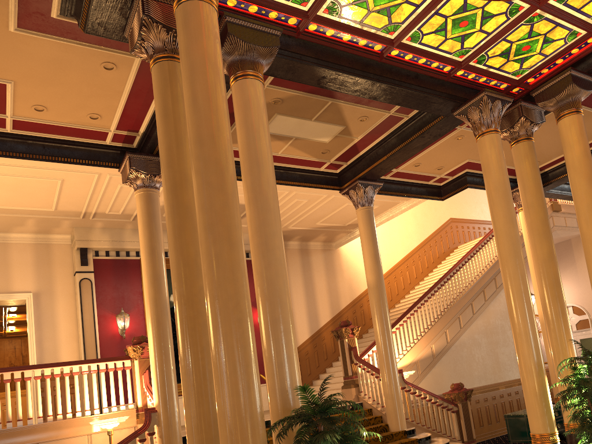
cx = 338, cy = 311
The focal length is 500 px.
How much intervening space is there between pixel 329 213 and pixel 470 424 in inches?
247

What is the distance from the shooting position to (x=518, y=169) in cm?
800

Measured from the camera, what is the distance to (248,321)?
3.87 m

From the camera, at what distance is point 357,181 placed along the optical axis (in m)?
9.89

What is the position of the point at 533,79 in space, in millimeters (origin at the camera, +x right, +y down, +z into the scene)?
(3020, -3592, 7780)

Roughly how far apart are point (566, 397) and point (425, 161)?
5.88 m

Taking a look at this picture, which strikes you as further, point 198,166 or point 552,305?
point 552,305

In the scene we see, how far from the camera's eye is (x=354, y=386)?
1060cm

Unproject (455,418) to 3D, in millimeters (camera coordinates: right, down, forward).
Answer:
(2545, 2242, 10505)

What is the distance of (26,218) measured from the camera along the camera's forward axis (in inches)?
410

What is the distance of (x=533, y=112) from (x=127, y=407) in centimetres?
1016

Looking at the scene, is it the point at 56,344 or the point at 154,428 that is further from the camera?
the point at 56,344

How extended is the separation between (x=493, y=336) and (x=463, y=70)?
7955 millimetres

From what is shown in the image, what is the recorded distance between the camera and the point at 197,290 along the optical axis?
179 inches

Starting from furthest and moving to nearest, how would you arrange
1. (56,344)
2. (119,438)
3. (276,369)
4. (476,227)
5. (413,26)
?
(476,227) → (56,344) → (119,438) → (413,26) → (276,369)

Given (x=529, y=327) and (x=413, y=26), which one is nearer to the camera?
(x=413, y=26)

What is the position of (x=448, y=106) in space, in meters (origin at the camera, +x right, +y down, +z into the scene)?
(1.67, -3.11, 7.64)

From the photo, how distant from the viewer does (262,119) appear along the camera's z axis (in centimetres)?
527

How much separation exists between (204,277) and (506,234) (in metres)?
4.93

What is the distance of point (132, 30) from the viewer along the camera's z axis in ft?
16.3

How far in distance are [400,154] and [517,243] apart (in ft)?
9.79

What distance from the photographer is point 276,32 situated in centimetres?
539

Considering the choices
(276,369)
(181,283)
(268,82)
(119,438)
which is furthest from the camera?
(119,438)
